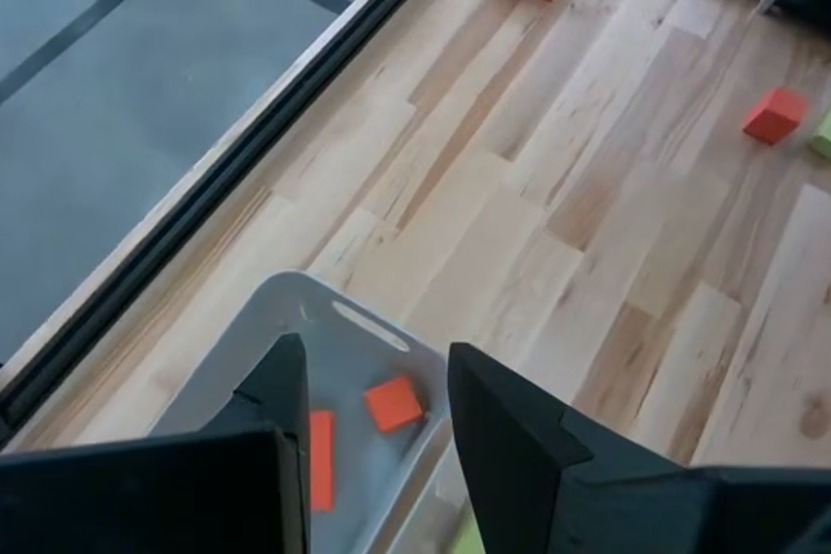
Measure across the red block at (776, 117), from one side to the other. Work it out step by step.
Physical span: about 3.7 cm
Edge pixels: (760, 101), (791, 131)
Span in pixels = sqrt((791 - 760)^2 + (131 - 101)^2) = 43 px
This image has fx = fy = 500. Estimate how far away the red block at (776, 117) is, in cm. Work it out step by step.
Distance = focal length * physical span / span in pixels = 500 * 3.7 / 43 = 43.0 cm
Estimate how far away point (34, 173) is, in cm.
144.2
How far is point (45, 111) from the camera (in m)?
1.528
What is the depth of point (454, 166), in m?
0.441
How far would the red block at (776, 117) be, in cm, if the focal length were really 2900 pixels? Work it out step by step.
Distance = focal length * physical span / span in pixels = 2900 * 3.7 / 43 = 249.5 cm
